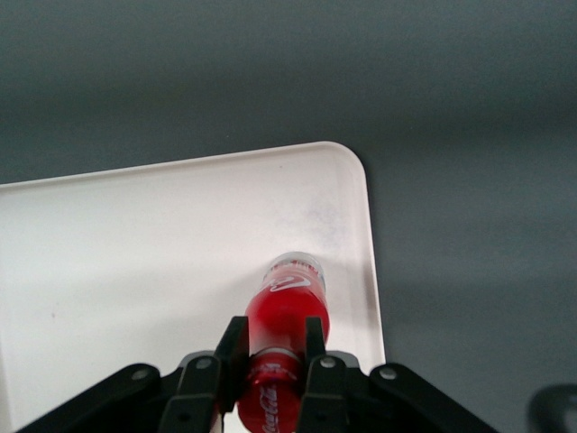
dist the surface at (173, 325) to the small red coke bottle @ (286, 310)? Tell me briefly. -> roughly 7.4 inches
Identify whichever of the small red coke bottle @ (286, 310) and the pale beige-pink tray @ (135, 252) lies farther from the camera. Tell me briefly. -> The more distant is the pale beige-pink tray.
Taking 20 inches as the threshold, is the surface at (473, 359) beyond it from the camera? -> no
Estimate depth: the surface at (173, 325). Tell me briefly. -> It's about 12.7 inches away.
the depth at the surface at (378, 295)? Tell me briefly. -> That's 12.1 inches.
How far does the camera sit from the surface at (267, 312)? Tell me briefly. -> 7.0 inches.
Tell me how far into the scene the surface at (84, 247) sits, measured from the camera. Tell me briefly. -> 12.8 inches.
